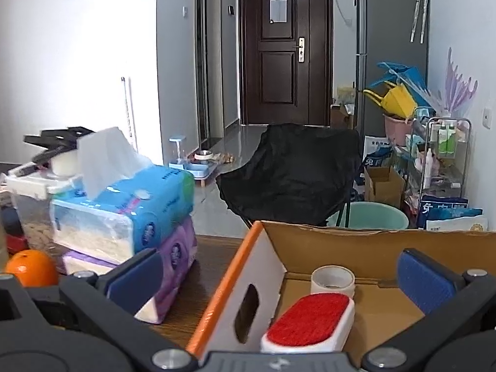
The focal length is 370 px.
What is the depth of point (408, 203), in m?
1.99
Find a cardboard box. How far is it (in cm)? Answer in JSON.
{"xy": [385, 186], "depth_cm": 207.3}
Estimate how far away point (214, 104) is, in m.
3.82
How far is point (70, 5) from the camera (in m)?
2.38
